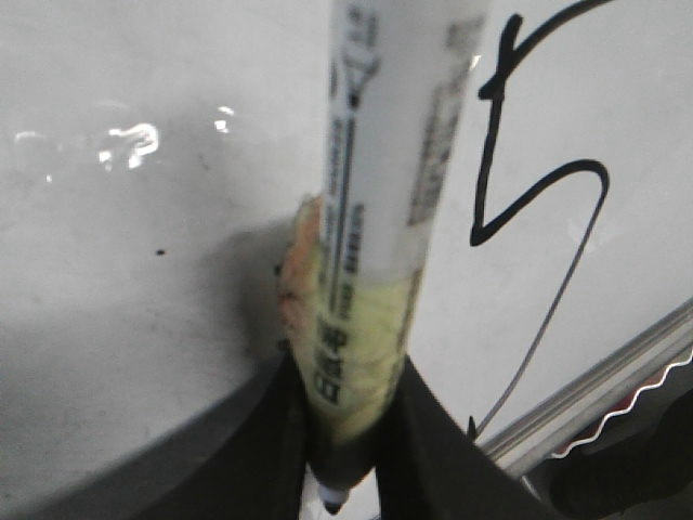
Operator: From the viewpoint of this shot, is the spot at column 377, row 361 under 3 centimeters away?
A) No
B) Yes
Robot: A)
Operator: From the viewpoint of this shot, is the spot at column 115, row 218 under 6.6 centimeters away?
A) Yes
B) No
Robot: B)
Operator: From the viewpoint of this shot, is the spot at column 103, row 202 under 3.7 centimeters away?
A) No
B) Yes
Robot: A)
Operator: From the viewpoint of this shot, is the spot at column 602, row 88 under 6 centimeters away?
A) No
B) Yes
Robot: A)
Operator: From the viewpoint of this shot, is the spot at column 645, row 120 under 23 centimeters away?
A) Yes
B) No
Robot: A)
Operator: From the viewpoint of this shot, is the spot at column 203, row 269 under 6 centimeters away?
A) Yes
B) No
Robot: B)
